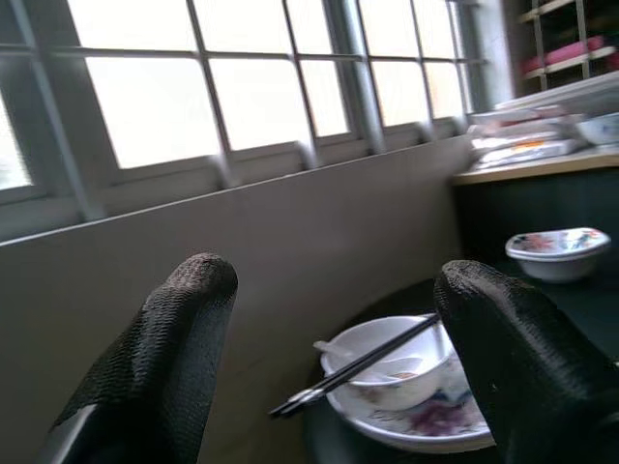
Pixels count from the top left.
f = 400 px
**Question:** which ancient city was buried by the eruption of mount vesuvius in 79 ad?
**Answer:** pompeii

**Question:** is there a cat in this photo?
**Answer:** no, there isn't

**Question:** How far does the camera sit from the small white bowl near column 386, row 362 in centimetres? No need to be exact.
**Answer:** about 42 cm

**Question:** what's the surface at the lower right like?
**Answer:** dark and smooth, like a tabletop

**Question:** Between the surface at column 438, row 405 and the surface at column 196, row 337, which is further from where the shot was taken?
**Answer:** the surface at column 438, row 405

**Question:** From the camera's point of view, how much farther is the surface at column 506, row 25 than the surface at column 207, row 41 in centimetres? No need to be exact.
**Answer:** about 54 cm

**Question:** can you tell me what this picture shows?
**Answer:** two black gripper fingers reach toward a patterned plate holding a white bowl, a spoon and dark chopsticks, with more bowls to the right and a row of bright windows behind.

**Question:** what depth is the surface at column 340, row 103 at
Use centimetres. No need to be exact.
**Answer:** about 81 cm

